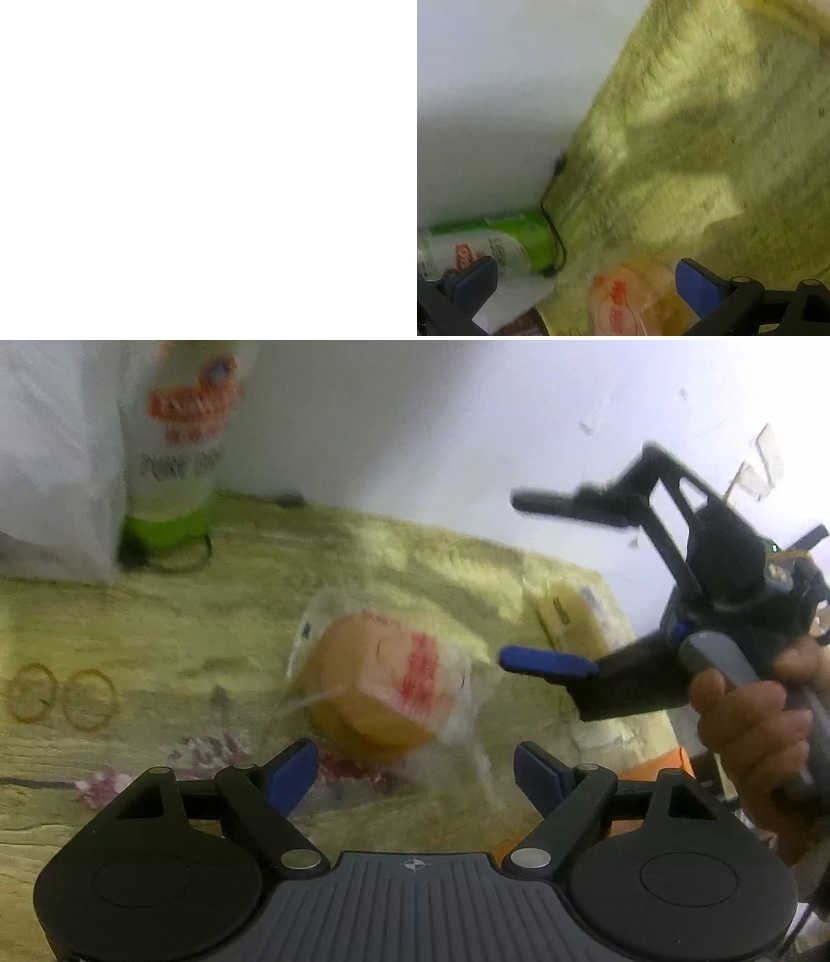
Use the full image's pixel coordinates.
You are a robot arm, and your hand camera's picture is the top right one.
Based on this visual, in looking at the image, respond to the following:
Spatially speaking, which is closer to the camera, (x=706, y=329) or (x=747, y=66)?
(x=706, y=329)

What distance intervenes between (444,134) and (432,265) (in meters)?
0.117

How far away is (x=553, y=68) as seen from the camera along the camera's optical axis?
199mm

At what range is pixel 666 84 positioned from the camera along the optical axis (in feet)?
0.618

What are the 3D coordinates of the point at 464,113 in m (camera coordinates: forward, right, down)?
(0.189, -0.103, -0.037)

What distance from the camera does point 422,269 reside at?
0.219 meters

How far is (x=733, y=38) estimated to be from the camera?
0.493ft

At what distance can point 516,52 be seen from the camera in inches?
6.89

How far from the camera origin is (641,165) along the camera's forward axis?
21.1 cm

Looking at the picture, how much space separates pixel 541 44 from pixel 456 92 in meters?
0.061

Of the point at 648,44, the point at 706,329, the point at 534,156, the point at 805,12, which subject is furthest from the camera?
the point at 534,156

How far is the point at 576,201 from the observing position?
0.277 meters

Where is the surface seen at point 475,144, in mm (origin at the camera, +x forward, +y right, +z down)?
(218, -108, -18)

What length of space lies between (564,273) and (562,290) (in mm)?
23

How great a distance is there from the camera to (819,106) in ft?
0.395

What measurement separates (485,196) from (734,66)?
23.3 centimetres

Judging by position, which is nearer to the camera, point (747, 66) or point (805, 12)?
point (805, 12)
